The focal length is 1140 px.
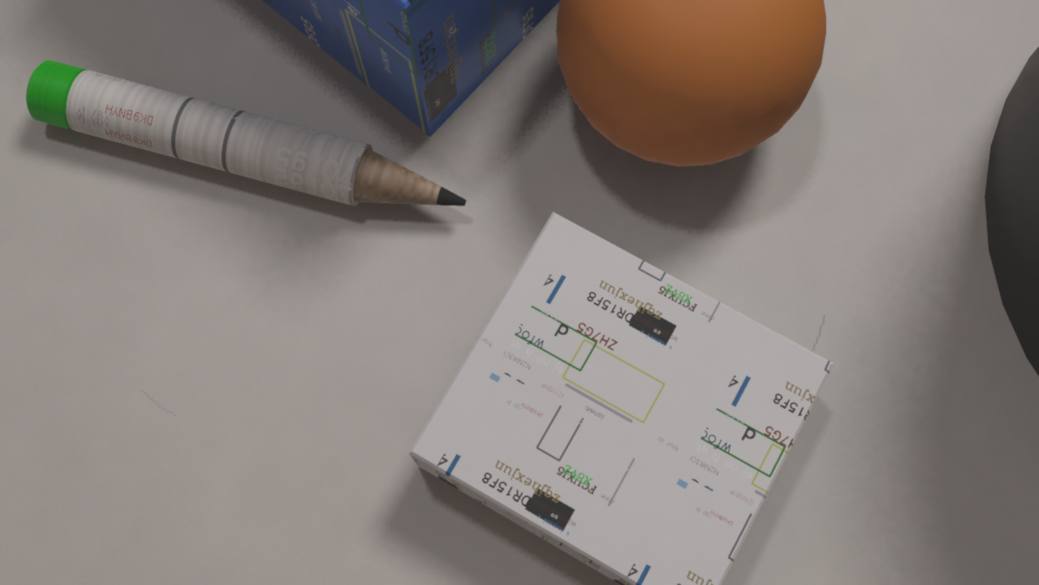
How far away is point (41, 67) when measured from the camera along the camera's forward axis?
0.340 m

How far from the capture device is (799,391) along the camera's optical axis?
0.302 metres

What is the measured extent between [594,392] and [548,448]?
0.75 inches

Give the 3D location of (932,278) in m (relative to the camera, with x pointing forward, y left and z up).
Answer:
(0.340, -0.123, 0.004)

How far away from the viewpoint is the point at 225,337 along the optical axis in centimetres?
33.6

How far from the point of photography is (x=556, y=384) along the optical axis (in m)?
0.302

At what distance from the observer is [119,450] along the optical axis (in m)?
0.327

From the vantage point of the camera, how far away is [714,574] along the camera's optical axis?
11.39 inches

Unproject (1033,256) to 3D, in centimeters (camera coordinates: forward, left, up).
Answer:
(31.4, -14.1, 1.0)

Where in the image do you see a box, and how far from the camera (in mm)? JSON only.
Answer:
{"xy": [621, 413], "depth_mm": 300}

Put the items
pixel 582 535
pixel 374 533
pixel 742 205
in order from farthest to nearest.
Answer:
pixel 742 205 → pixel 374 533 → pixel 582 535

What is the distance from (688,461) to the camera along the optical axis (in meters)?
0.297

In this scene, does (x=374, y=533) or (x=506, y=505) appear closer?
(x=506, y=505)

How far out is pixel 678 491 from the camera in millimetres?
295

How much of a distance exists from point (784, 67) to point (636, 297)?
0.071 meters

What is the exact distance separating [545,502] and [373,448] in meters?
0.059

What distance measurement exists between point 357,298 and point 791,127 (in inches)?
5.62

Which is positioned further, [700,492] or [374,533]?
[374,533]
